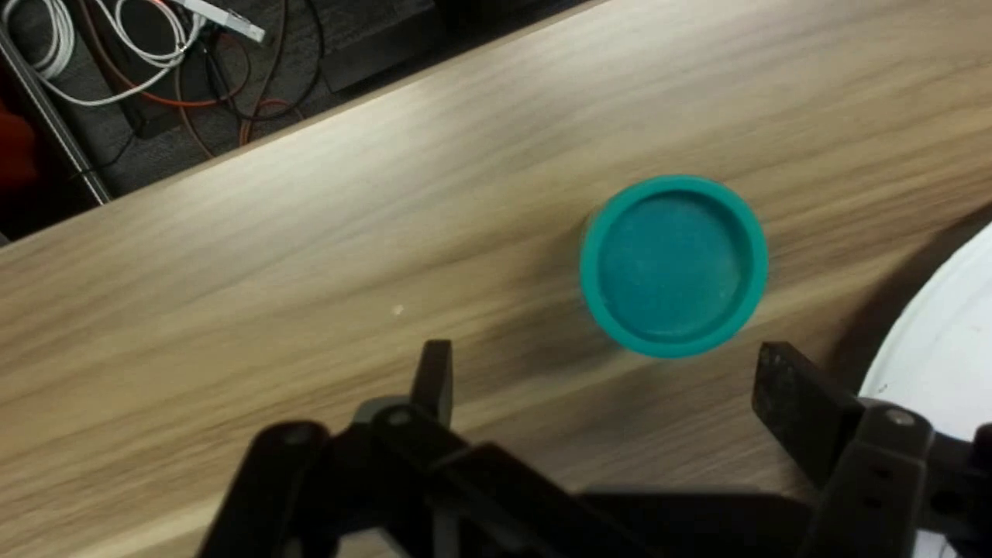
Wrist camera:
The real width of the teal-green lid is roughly 5 cm.
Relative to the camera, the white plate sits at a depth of 21 cm.
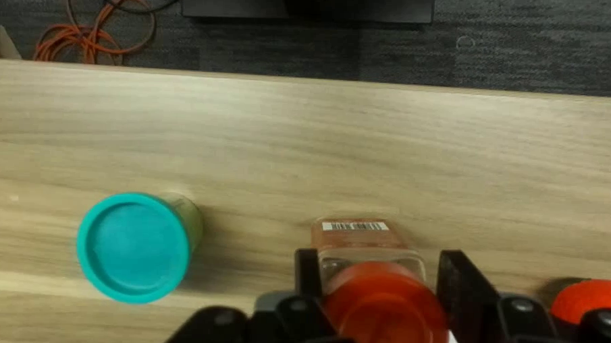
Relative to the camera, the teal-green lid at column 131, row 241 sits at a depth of 23 cm.
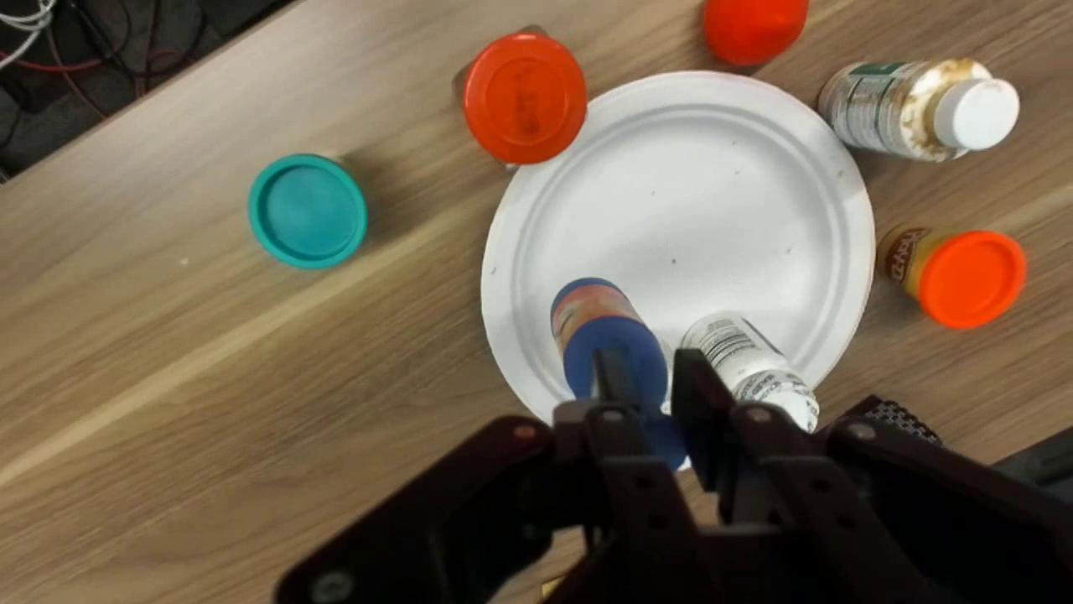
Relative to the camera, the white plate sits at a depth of 34 cm.
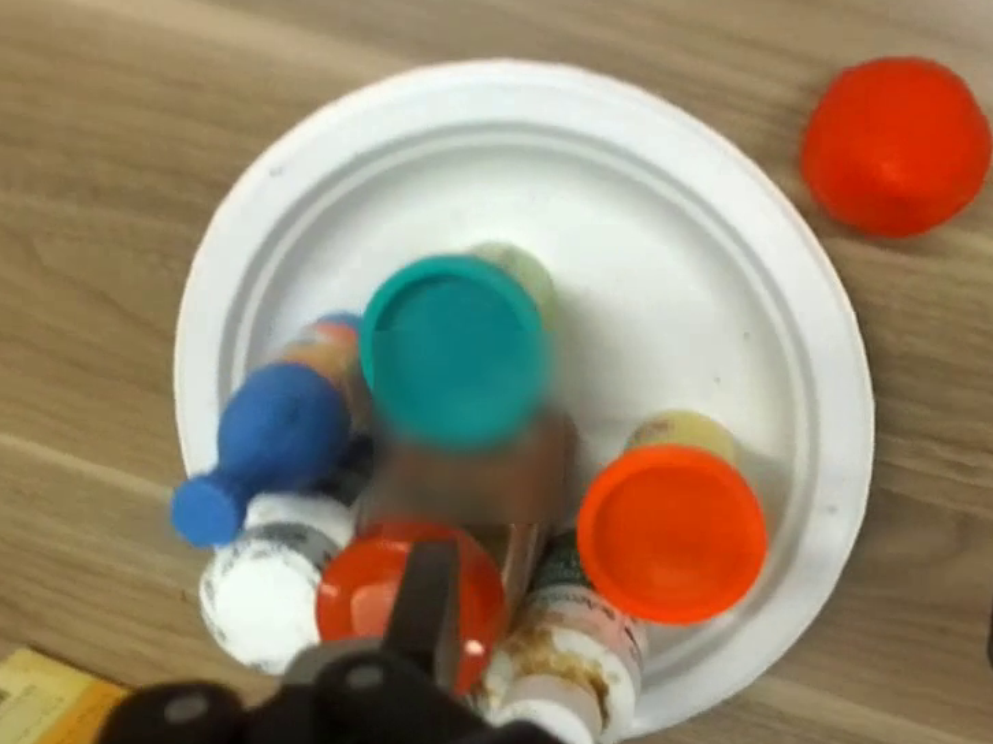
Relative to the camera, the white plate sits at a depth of 29 cm.
